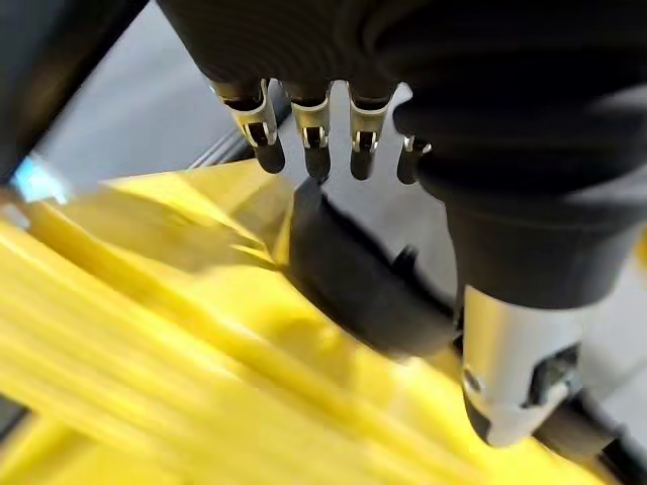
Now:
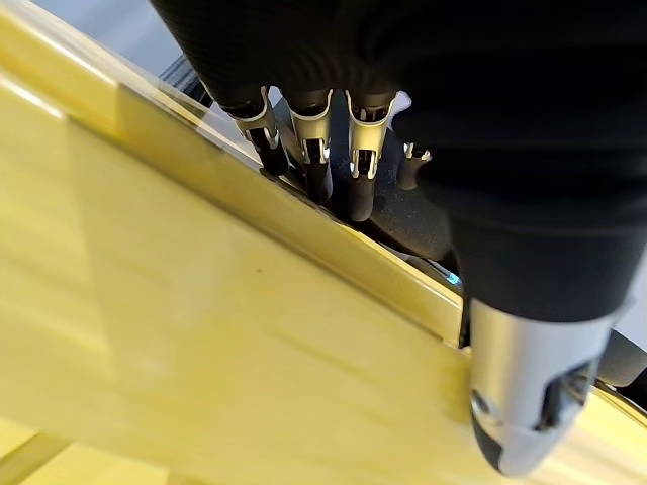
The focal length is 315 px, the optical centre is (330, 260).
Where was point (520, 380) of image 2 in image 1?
on the gripper
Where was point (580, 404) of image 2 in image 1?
on the gripper
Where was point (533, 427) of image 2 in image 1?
on the gripper
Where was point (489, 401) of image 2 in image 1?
on the gripper
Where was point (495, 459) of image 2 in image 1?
on the gripper
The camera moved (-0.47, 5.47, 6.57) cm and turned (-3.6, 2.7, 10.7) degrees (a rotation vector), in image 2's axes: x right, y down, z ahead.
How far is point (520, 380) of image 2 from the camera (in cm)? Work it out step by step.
Same point in image 1: it moves with the camera, so can't triangulate
Estimated depth ~ 7.2 cm
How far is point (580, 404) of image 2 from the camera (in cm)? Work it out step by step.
Same point in image 1: it moves with the camera, so can't triangulate
Estimated depth ~ 7.4 cm
